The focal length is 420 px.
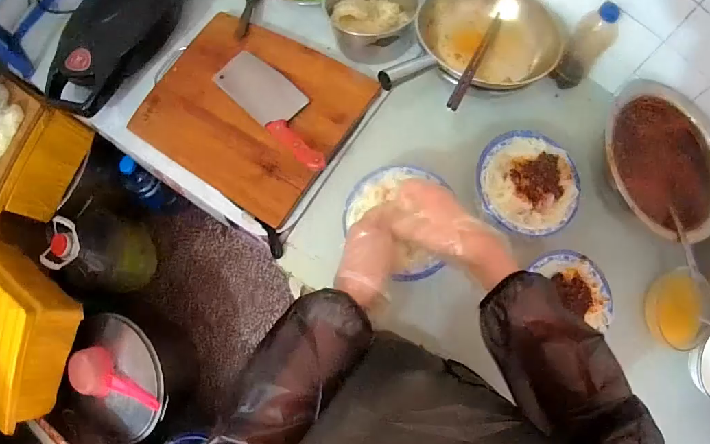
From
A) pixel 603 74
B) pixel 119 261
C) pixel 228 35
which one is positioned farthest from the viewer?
pixel 119 261

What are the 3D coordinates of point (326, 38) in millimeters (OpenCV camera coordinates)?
(-58, -350, 748)

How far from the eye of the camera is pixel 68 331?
0.907m

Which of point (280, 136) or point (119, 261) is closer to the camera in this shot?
point (280, 136)

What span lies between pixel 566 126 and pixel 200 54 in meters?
0.683

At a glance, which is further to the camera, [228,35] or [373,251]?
[228,35]

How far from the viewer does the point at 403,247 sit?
473 millimetres

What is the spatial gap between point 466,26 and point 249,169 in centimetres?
43.4

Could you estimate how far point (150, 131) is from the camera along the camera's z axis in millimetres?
705

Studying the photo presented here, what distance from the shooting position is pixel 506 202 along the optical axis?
0.600m

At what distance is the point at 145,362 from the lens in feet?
3.461

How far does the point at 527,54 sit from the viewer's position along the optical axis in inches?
24.85

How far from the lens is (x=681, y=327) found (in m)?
0.547

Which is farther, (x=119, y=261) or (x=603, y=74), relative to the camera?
(x=119, y=261)

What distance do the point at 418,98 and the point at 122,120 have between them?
1.838 ft

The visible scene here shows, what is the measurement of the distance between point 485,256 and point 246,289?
1103 millimetres

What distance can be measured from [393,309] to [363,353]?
0.200m

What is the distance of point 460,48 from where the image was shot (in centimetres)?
67.0

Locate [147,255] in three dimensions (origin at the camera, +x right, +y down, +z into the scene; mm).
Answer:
(-737, 96, 1364)

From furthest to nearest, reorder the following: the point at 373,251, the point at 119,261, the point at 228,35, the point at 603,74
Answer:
the point at 119,261 → the point at 228,35 → the point at 603,74 → the point at 373,251

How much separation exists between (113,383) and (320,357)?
999 mm

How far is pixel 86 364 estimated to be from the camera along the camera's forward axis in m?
1.027

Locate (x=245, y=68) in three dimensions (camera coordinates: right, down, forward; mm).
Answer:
(-400, -565, 1434)
